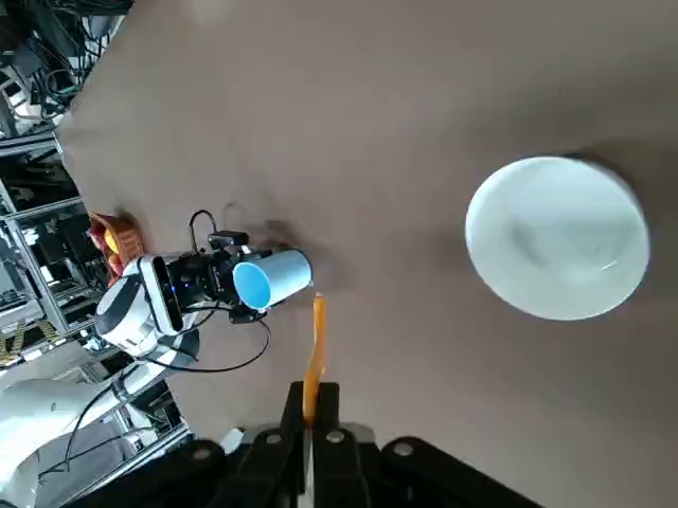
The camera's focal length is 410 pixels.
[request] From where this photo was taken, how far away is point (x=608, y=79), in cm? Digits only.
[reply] 26.0
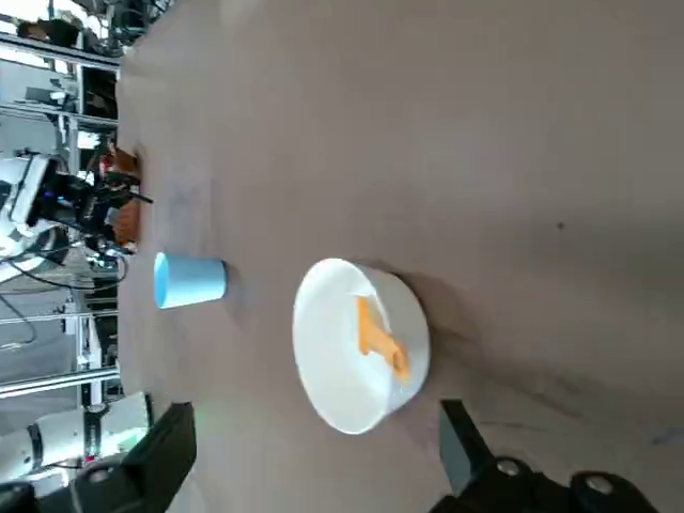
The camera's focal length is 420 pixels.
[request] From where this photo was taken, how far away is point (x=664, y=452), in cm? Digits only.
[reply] 17.1
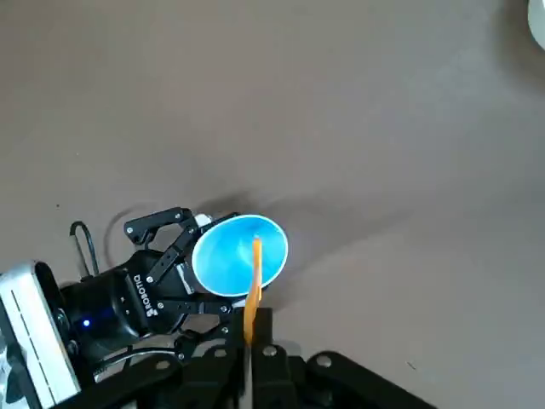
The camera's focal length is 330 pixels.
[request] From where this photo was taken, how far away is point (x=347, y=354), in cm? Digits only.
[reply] 35.1
